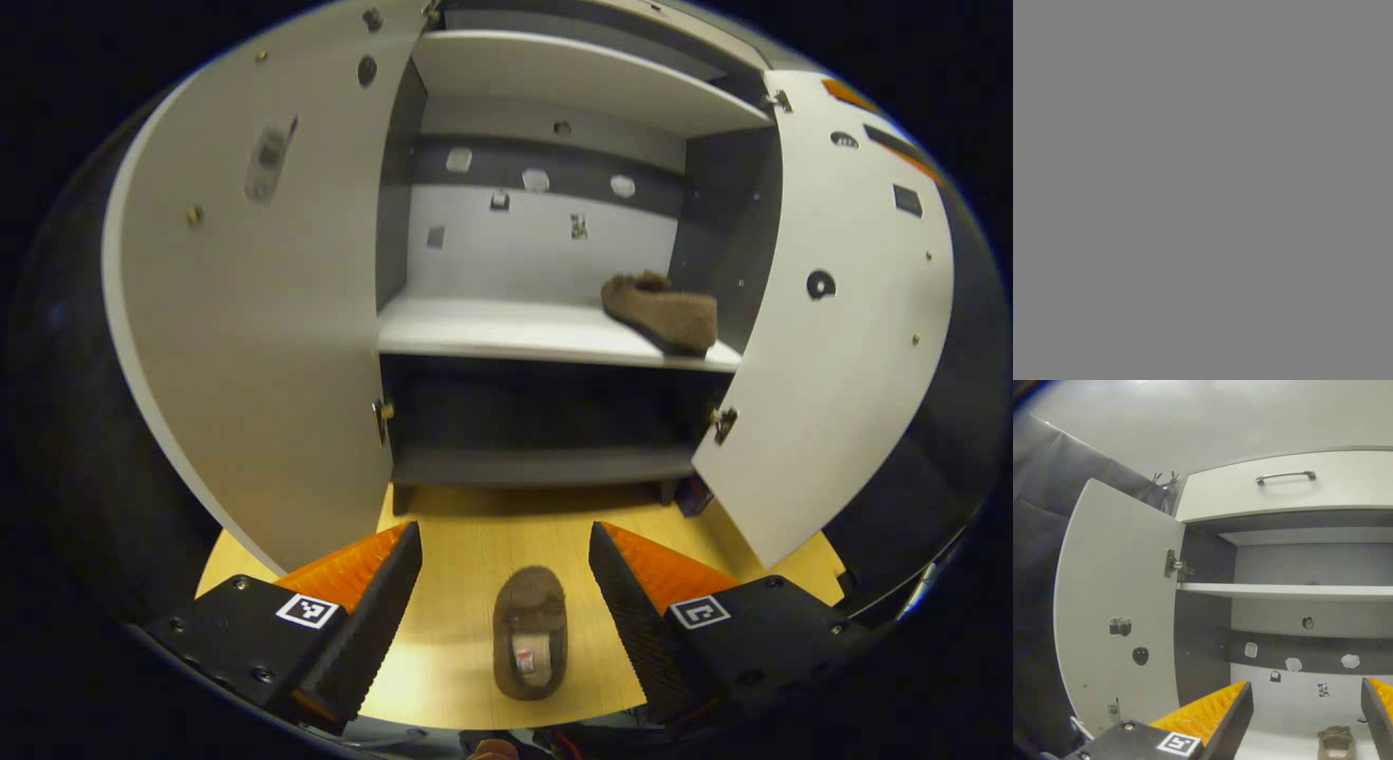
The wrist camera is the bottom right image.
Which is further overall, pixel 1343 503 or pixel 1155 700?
pixel 1155 700

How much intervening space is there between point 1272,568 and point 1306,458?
14.26 inches

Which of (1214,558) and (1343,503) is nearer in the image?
(1343,503)

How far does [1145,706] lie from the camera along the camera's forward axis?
1.231ft

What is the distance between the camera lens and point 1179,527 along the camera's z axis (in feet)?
1.655

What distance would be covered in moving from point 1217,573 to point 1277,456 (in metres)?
0.359

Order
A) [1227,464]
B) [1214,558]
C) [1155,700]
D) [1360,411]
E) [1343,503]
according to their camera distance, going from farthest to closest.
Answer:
[1360,411], [1214,558], [1227,464], [1155,700], [1343,503]

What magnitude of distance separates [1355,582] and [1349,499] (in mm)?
299

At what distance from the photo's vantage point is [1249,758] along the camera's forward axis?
364 mm

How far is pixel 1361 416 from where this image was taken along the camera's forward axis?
911 mm

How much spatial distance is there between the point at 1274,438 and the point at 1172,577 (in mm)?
1333

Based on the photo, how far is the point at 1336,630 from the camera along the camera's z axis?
1.673ft

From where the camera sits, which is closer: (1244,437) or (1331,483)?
(1331,483)

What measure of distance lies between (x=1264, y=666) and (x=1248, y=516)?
0.468 m

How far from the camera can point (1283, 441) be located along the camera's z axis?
50.30 inches

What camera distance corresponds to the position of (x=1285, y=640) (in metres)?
0.584

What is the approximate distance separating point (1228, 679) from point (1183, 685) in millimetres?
217

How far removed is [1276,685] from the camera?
0.567 m

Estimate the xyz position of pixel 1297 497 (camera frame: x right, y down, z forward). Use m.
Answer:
(0.153, -0.145, 0.365)

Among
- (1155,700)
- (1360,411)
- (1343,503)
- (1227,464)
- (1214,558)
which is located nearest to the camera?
(1343,503)

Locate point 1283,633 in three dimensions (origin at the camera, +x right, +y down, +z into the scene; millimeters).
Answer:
(212, 202, 594)

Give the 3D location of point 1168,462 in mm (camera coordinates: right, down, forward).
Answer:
(-335, -853, 1544)

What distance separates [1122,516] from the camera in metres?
0.382
